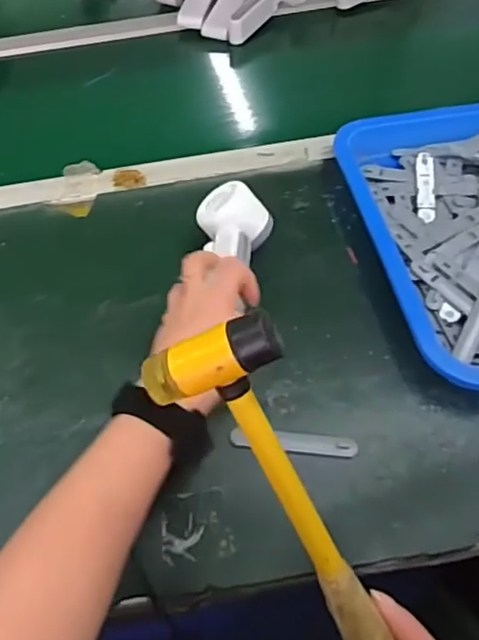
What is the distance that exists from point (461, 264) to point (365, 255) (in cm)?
8.6

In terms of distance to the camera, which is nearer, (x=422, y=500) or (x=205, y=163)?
(x=422, y=500)

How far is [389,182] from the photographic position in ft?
2.118

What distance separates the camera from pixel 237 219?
1.831ft

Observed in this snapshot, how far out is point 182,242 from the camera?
2.026ft

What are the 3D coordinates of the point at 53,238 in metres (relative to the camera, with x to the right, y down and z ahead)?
(-0.201, -0.089, 0.626)

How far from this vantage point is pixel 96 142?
94.7 centimetres

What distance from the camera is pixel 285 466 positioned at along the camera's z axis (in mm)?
298

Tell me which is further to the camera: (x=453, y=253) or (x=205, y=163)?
(x=205, y=163)

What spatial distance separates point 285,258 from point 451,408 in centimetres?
19.4

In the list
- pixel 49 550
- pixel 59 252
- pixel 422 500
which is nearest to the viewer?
pixel 49 550

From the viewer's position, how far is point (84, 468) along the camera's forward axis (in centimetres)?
36.9

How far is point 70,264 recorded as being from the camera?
2.009 ft

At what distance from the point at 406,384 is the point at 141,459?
25.5 centimetres

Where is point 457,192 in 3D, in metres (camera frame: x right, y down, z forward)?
(0.212, -0.129, 0.622)

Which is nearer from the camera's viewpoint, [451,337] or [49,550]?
[49,550]

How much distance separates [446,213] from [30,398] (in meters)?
0.429

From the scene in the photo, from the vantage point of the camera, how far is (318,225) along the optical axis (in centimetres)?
63.6

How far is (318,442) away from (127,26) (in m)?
0.716

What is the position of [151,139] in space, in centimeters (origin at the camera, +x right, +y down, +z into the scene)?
(-14.8, -30.5, 97.6)

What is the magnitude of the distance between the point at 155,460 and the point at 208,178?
362 millimetres

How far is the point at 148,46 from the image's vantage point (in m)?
0.886

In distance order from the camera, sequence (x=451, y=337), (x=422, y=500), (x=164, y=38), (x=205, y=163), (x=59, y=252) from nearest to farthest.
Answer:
(x=422, y=500), (x=451, y=337), (x=59, y=252), (x=205, y=163), (x=164, y=38)
